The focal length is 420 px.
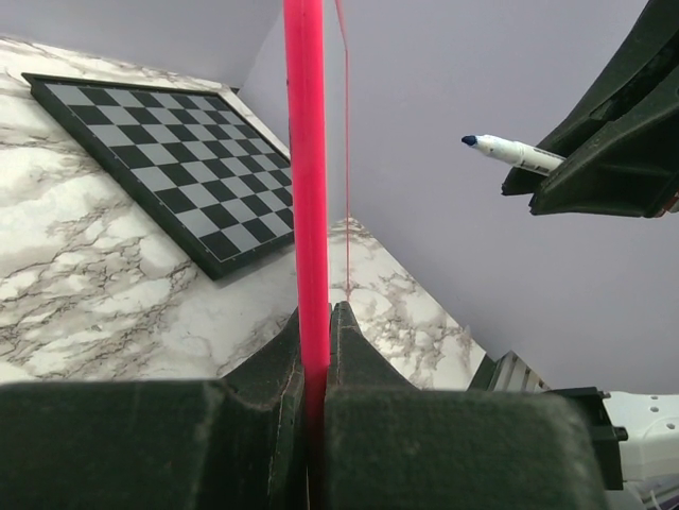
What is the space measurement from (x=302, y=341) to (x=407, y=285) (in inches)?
23.56

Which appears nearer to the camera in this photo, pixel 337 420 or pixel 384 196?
pixel 337 420

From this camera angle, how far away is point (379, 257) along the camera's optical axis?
2.248 feet

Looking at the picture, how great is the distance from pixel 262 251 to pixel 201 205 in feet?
0.279

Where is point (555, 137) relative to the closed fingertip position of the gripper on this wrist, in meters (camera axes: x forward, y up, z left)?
(0.043, 0.076, -0.106)

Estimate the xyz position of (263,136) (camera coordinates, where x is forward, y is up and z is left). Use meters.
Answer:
(0.699, 0.208, 0.133)

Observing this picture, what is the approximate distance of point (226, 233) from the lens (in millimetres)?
457

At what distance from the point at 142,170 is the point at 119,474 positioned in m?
0.475

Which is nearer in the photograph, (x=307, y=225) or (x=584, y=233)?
(x=307, y=225)

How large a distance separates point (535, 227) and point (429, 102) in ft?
0.877

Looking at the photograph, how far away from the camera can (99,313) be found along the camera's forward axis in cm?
32.4

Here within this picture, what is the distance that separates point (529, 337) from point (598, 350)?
0.100m

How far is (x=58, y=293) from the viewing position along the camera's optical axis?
1.035 feet

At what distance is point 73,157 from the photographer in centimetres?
42.8

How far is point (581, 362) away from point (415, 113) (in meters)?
0.490

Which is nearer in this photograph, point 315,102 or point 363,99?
point 315,102

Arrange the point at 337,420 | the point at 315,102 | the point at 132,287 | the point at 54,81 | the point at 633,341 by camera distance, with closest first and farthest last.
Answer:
the point at 337,420, the point at 315,102, the point at 132,287, the point at 54,81, the point at 633,341

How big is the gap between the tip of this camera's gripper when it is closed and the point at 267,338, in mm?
278

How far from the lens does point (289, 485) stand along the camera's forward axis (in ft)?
0.219

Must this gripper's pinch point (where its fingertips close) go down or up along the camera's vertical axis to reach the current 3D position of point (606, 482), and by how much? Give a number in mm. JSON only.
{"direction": "down", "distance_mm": 175}

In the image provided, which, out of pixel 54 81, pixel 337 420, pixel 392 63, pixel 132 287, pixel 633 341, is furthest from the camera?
pixel 392 63

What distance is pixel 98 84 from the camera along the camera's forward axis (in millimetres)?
512

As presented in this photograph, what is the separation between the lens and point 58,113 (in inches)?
17.39

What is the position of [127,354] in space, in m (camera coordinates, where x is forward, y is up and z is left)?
(0.315, -0.072, 0.164)

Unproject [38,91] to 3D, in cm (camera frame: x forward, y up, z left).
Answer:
(44.3, 18.1, 32.7)

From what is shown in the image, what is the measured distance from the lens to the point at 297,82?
71 millimetres

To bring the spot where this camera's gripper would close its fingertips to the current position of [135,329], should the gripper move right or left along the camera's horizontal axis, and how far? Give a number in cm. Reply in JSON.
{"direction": "left", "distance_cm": 16.1}
